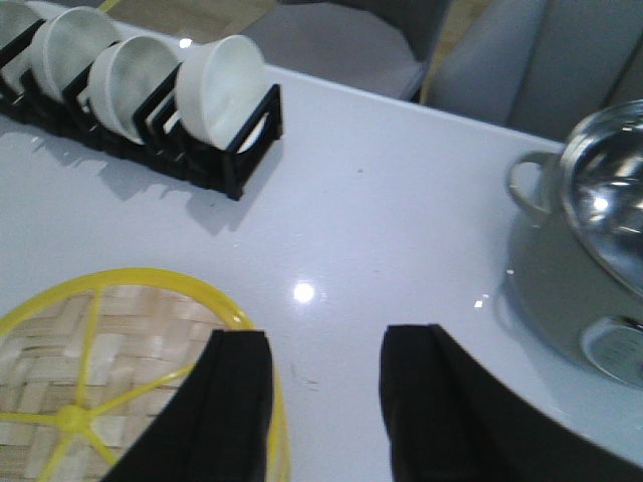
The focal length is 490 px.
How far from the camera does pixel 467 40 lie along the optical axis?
0.68m

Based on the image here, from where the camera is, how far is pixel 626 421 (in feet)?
1.45

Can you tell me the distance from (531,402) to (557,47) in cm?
48.7

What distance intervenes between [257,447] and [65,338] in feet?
0.93

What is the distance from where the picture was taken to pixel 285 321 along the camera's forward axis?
1.597 ft

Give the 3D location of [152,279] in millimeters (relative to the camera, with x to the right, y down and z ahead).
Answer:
(-116, 35, 348)

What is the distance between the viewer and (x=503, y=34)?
670 millimetres

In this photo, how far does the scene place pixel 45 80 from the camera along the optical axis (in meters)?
0.55

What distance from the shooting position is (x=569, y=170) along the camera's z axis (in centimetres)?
41.3

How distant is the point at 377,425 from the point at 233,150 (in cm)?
29.8

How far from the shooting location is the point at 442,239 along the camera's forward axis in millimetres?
545

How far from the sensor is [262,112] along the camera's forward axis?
54.1 cm

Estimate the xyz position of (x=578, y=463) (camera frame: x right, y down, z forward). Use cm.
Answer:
(3.5, 3.1, 6.6)

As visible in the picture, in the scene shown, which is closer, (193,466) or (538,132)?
(193,466)

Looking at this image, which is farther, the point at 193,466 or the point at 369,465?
the point at 369,465

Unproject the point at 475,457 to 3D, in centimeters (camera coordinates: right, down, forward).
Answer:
(2.4, 3.5, 7.6)

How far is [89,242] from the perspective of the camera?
1.758ft

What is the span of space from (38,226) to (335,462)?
398 mm

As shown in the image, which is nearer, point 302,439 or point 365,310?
point 302,439

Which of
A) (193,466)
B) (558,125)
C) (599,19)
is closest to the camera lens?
(193,466)

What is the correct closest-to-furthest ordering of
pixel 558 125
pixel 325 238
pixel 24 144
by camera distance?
pixel 325 238 < pixel 24 144 < pixel 558 125

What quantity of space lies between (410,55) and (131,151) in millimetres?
805

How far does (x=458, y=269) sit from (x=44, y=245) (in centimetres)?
44.1
